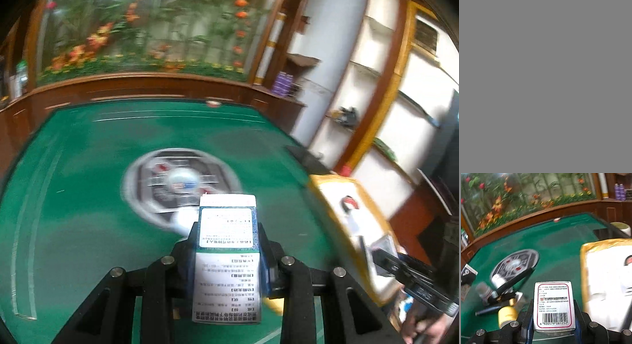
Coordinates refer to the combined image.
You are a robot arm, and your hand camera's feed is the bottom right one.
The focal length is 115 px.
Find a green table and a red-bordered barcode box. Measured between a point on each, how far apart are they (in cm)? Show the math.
Green table: at (554, 243), depth ≈ 41.7 cm
Red-bordered barcode box: at (554, 305), depth ≈ 9.7 cm
Offset across the image ≈ 14.8 cm
Depth offset = 41.7 − 9.7 = 32.0 cm
Distance = √(offset across the image² + depth offset²) = √(14.8² + 32.0²) = 35.3 cm
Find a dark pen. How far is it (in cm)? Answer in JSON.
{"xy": [489, 311], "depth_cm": 22.1}
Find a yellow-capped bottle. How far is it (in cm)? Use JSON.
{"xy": [507, 315], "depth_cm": 18.4}
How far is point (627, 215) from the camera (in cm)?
107.4
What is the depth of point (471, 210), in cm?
104.8
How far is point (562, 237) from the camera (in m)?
0.44
